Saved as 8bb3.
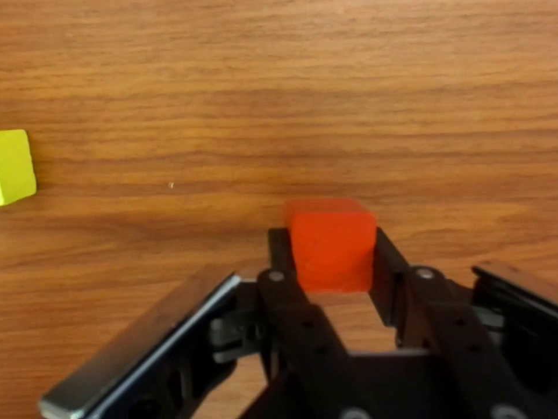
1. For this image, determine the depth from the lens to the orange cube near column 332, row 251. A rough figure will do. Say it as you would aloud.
Sixteen centimetres
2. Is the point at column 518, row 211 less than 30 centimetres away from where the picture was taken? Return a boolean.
True
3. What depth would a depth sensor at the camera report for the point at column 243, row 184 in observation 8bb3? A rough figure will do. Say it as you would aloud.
Twenty centimetres
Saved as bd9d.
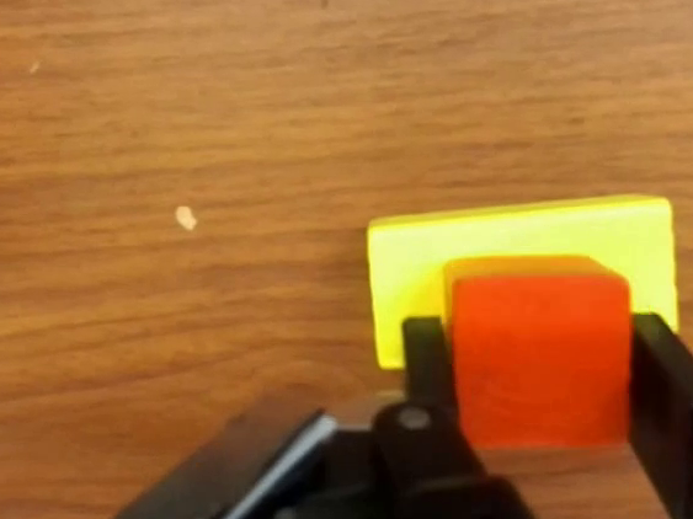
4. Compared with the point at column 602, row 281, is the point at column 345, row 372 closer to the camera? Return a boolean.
False
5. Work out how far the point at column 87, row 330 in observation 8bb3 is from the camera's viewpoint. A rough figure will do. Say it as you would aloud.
Twenty-one centimetres
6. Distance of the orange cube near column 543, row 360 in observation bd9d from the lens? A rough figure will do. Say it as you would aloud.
Fifteen centimetres
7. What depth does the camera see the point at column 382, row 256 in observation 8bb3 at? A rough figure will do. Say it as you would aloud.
Fifteen centimetres
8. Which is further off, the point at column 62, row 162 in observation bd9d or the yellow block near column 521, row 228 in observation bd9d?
The point at column 62, row 162 in observation bd9d
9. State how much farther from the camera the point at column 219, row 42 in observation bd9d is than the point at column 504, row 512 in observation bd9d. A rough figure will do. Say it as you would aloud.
Eleven centimetres
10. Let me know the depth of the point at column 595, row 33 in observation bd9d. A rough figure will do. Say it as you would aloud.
Twenty centimetres
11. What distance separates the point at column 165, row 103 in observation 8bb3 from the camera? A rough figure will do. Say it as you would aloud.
Nineteen centimetres
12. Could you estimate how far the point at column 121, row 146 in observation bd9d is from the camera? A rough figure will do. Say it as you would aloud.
Twenty-one centimetres
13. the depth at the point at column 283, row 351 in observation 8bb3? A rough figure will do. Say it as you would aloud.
Nine centimetres
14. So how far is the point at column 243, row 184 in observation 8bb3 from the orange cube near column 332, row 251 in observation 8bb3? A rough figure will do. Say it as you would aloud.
Six centimetres
